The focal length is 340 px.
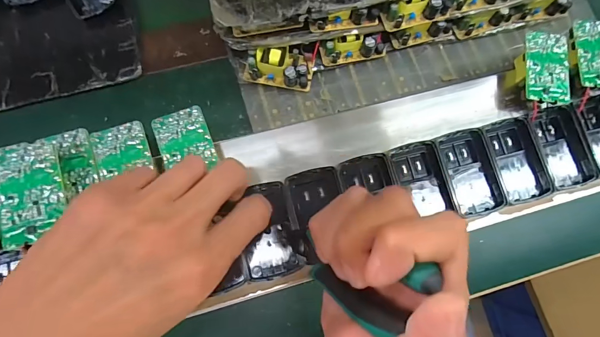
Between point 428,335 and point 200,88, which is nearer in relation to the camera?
point 428,335

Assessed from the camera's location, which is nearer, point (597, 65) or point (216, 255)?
point (216, 255)

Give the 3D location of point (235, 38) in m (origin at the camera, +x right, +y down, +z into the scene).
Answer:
(-0.057, -0.118, 0.308)

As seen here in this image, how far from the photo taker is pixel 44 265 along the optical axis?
6.14 inches

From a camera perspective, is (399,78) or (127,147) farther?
(399,78)

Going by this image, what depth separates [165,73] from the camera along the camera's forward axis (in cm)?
34.7

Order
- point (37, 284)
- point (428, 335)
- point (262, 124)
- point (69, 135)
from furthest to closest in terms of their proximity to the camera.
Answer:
point (262, 124), point (69, 135), point (37, 284), point (428, 335)

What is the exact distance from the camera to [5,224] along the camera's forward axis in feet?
0.72

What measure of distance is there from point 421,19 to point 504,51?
110 millimetres

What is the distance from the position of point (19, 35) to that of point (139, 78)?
0.396 ft

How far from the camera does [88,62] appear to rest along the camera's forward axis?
1.112ft

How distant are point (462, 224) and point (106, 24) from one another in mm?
372

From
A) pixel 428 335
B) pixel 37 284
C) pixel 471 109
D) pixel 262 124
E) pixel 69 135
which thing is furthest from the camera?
pixel 262 124

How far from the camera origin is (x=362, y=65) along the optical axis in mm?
343

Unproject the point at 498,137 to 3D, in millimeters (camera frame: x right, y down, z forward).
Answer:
(174, -28, 289)

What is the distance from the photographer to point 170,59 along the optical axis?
0.35 meters

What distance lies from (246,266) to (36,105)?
25.5 cm

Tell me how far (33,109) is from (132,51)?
103 millimetres

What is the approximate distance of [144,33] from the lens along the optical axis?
0.35 metres

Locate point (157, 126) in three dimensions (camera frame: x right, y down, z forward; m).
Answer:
(-0.105, -0.032, 0.259)

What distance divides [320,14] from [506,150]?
0.20 m

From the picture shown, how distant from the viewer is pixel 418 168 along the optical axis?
0.28 meters

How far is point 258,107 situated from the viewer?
0.33 metres
